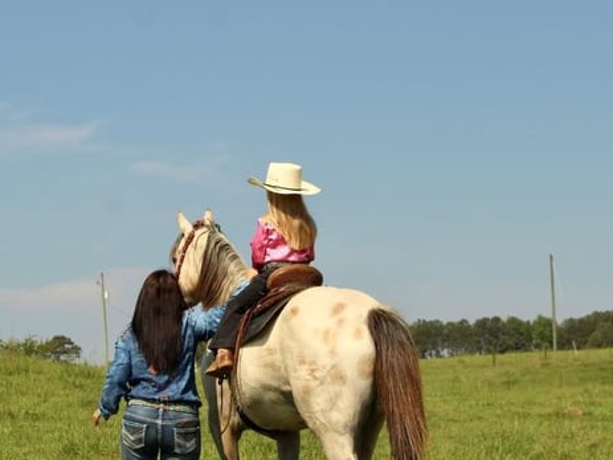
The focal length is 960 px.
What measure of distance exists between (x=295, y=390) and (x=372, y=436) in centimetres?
71

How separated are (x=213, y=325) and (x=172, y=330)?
0.45m

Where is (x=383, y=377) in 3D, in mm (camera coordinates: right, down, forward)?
(516, 991, 6491)

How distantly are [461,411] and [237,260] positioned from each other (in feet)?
49.0

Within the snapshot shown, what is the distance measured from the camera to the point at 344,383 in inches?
258

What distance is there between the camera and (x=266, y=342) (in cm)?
716

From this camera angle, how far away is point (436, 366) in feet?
171

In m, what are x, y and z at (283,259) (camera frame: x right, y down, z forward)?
(-0.18, 0.23, 7.65)

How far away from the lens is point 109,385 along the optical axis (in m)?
7.25

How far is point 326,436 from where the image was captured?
662 centimetres

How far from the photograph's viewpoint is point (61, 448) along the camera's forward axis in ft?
43.7

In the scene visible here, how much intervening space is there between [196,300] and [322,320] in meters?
2.10

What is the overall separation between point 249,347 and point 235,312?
30 cm

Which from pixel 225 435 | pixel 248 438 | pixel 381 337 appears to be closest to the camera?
pixel 381 337

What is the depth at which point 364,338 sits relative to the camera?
658 centimetres

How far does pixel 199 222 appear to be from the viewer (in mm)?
8744

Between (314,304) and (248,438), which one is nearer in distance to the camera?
(314,304)

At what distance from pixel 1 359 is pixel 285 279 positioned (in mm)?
16090

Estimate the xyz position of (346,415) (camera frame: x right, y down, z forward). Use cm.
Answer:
(27, 127, 655)

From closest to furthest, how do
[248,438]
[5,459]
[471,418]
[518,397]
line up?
[5,459] < [248,438] < [471,418] < [518,397]

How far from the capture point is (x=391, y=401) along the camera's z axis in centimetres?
643

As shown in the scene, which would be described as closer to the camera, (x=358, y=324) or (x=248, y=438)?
(x=358, y=324)

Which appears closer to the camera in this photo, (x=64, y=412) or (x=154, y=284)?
(x=154, y=284)
